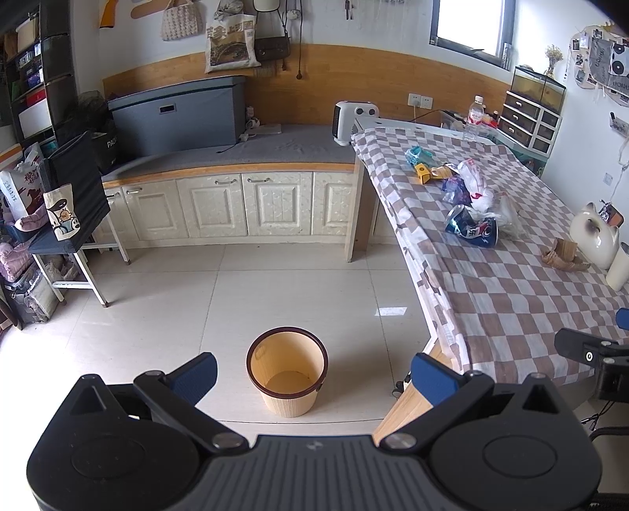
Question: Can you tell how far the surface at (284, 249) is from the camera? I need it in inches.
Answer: The depth is 63.0 inches.

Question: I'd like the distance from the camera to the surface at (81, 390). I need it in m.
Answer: Around 0.072 metres.

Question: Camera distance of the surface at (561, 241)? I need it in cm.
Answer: Maybe 46.5 centimetres.

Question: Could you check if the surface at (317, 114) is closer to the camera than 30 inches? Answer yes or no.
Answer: No

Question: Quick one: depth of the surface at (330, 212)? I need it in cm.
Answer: Roughly 148.6 centimetres.

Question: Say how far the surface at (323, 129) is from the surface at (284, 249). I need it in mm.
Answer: Roughly 746 millimetres.

